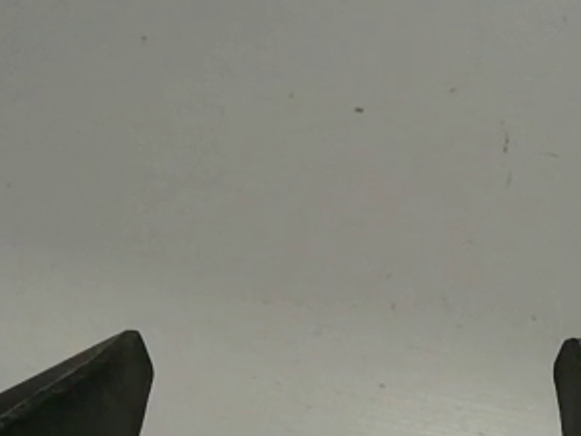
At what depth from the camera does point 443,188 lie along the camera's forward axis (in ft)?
1.668

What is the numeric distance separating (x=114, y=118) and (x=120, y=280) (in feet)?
0.525

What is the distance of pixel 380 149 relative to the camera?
1.779 ft

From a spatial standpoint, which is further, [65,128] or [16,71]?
[16,71]

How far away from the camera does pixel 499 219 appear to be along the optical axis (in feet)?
1.585

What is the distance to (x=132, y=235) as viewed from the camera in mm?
516

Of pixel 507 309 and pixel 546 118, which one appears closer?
pixel 507 309

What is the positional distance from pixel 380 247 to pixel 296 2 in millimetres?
289

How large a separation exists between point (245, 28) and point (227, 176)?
17.6 centimetres

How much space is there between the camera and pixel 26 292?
494 millimetres

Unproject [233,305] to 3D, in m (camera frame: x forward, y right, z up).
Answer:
(0.466, -0.033, -0.053)

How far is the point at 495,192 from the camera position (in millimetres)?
501

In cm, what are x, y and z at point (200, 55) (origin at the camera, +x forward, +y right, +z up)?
(64.1, -7.1, 13.0)

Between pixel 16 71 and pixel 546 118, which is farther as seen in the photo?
pixel 16 71

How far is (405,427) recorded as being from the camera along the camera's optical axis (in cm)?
39.6

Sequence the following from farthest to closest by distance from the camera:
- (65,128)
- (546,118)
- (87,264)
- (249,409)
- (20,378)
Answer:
(65,128), (546,118), (87,264), (20,378), (249,409)

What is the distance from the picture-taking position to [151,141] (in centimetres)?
57.7

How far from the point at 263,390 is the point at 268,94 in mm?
257

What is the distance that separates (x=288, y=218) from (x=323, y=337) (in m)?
0.098

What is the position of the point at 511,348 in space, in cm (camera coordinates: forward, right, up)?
(41.9, 12.5, -7.4)

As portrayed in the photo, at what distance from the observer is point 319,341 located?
0.440 meters

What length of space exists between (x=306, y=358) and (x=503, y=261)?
136 millimetres

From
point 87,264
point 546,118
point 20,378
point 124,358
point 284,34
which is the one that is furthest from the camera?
point 284,34
